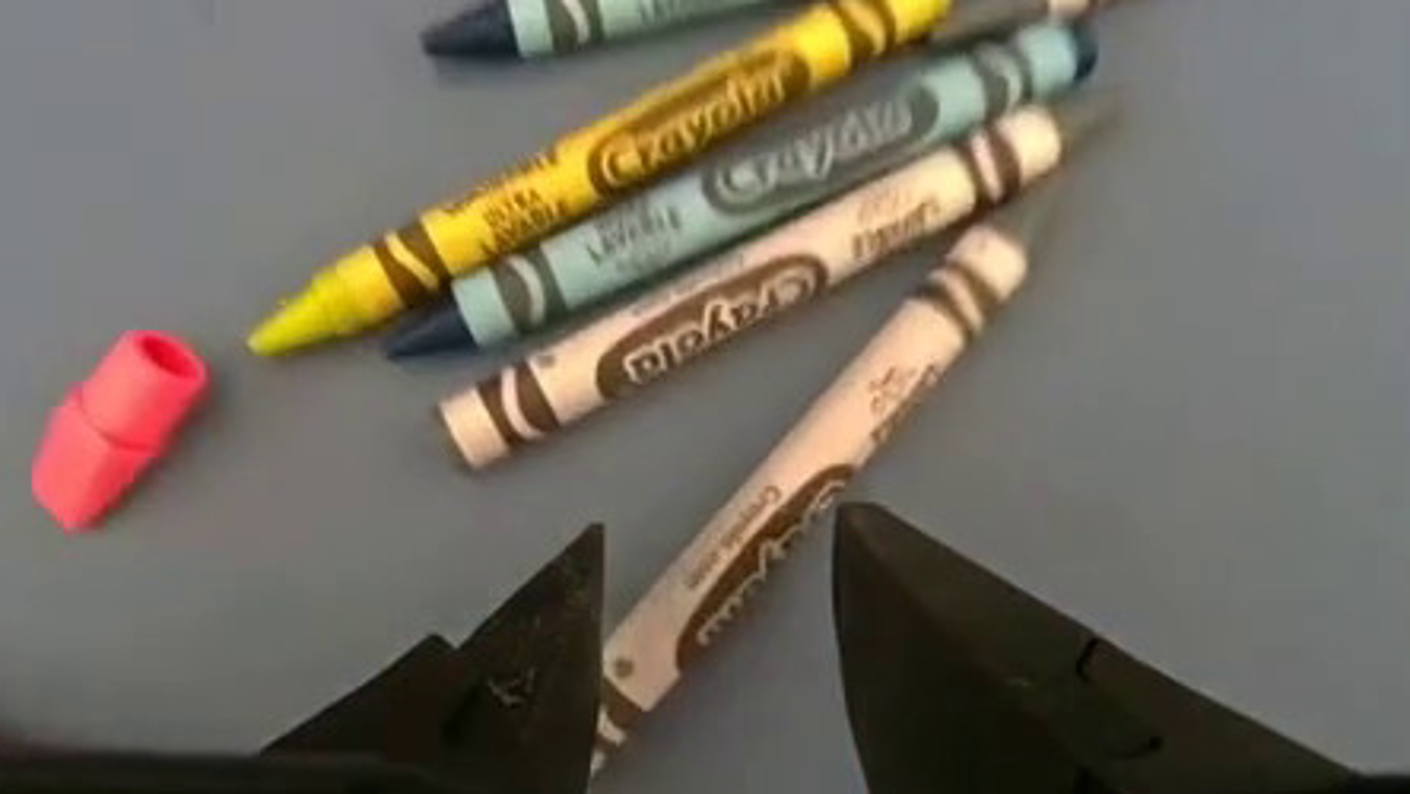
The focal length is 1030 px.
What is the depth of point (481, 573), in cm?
11.7
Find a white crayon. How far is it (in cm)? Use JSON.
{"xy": [814, 503], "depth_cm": 11.2}
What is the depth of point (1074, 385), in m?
0.118
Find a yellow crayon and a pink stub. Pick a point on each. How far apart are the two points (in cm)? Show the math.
Yellow crayon: at (592, 154), depth ≈ 11.8 cm
Pink stub: at (119, 420), depth ≈ 11.3 cm
Gap across the image ≈ 6.0 cm
Depth gap = 11.8 − 11.3 = 0.5 cm
Total distance = √(gap across the image² + depth gap²) = √(6.0² + 0.5²) = 6.0 cm
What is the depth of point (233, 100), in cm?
12.9
